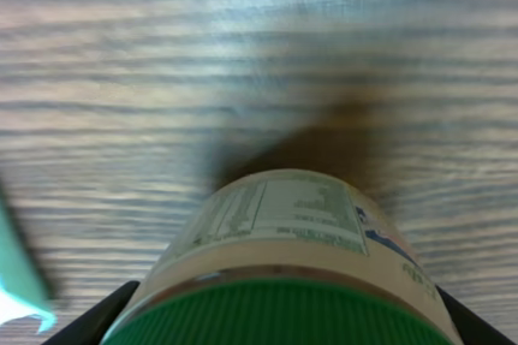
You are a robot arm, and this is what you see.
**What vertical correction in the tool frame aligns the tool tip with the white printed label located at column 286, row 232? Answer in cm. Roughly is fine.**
up by 3

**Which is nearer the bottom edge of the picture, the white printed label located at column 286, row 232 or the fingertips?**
the fingertips

